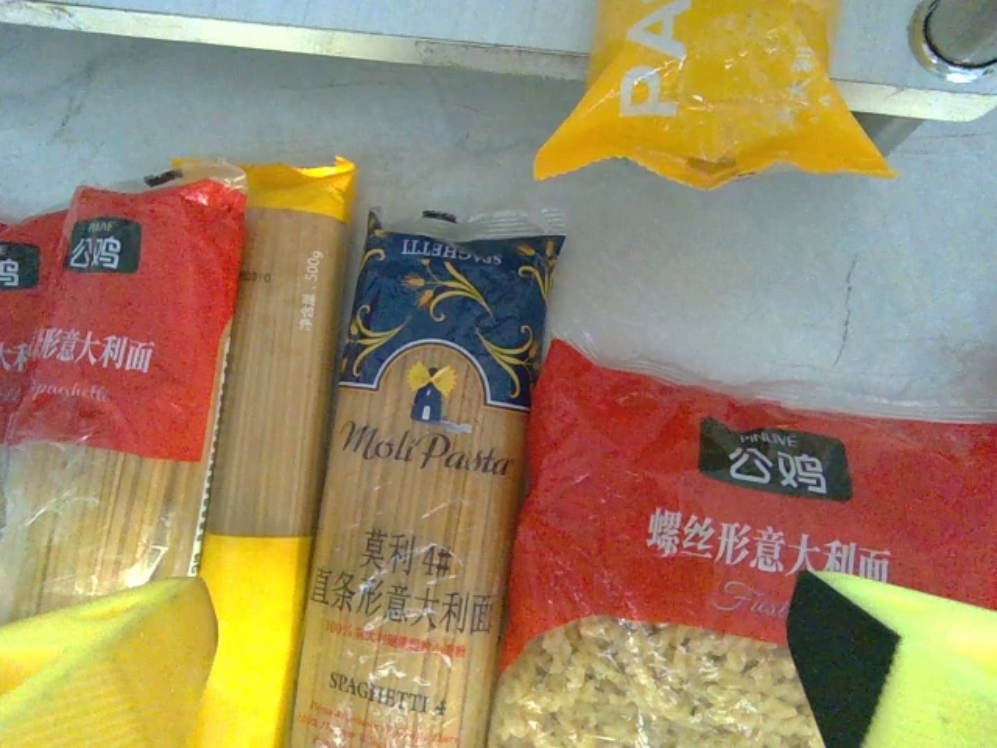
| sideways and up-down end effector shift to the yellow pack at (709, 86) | Right: 55 mm, then up: 70 mm. |
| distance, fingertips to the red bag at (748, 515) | 130 mm. |
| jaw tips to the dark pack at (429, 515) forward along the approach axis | 111 mm. |
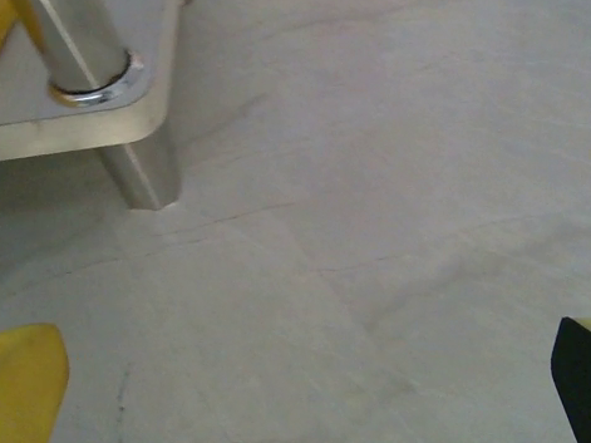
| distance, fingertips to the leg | 119 mm. |
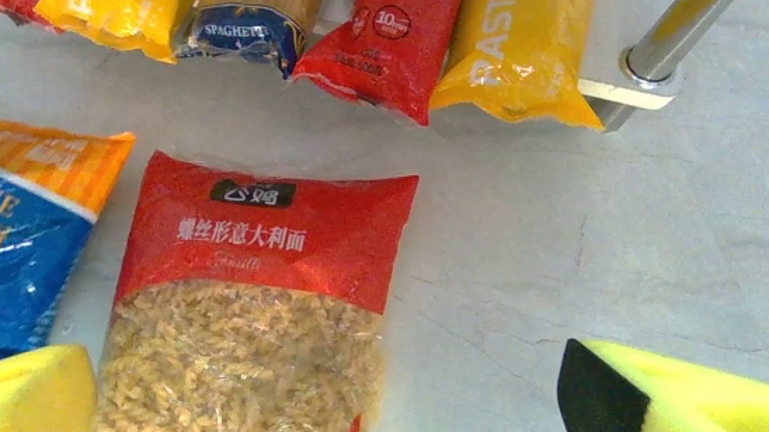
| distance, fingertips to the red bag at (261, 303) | 216 mm. |
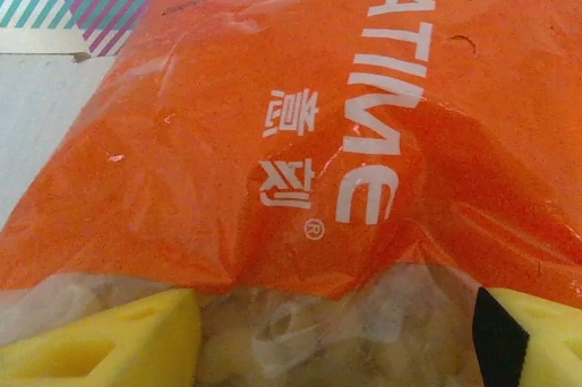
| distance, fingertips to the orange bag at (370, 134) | 38 mm. |
